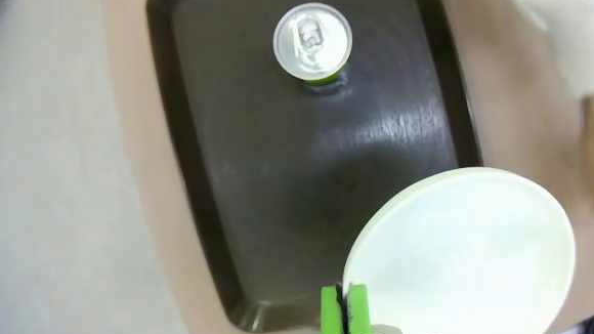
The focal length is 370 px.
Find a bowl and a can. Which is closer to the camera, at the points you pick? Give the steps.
Bowl: at (461, 256), depth ≈ 15.0 cm
Can: at (312, 43), depth ≈ 23.3 cm
Compare the depths: 15.0 < 23.3
Closer to the camera: bowl
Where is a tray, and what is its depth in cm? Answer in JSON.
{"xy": [257, 191], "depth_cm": 36.2}
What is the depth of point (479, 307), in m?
0.15
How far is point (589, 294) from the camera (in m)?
0.35
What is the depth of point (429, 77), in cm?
34.0
